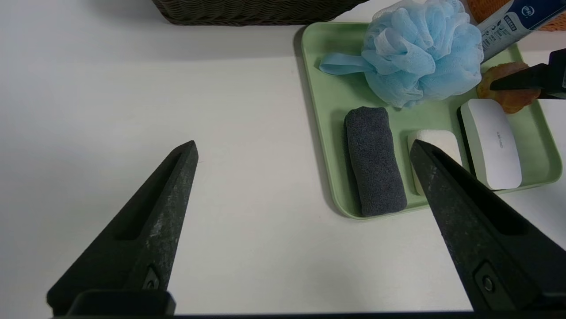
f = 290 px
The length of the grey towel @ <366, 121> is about twelve centimetres.
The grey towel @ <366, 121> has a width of five centimetres.
